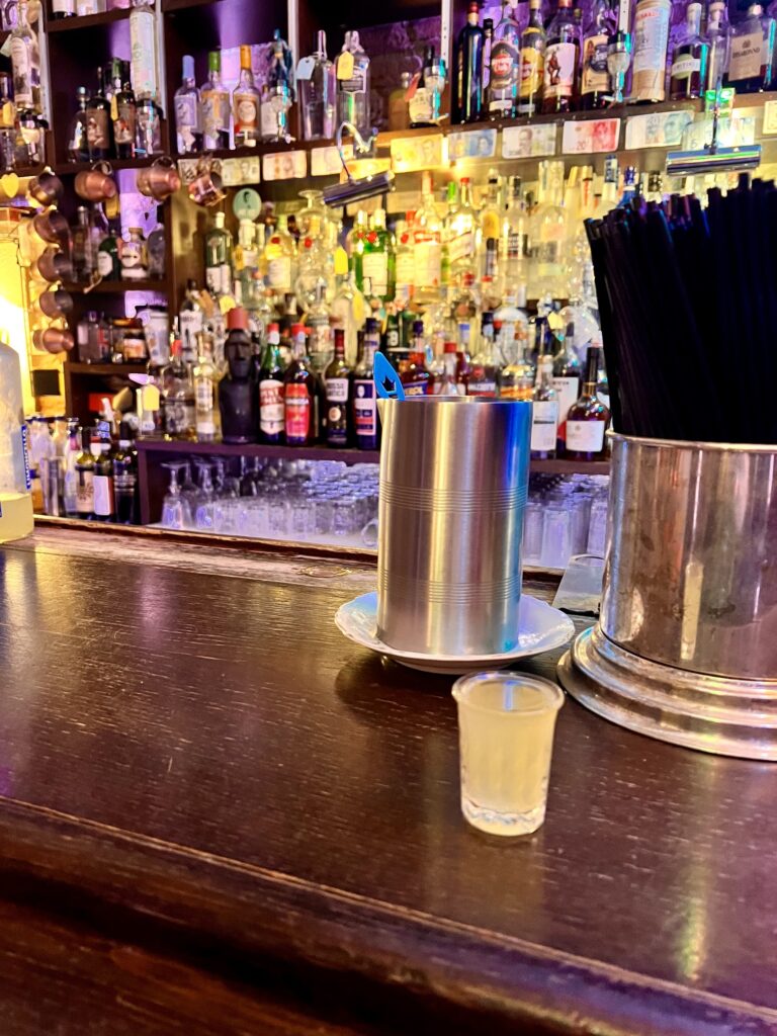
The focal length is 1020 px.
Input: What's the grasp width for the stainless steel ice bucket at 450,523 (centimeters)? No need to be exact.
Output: I'd say 8 centimeters.
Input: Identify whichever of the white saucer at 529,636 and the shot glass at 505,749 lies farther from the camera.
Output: My answer is the white saucer.
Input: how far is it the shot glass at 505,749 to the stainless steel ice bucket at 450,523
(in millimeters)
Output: They're about 138 millimeters apart.
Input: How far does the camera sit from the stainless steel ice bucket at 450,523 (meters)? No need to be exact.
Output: About 0.58 meters from the camera.
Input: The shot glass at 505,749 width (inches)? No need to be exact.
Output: Just about 2 inches.
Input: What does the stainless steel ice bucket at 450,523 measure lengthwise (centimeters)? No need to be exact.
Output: 15 centimeters, roughly.
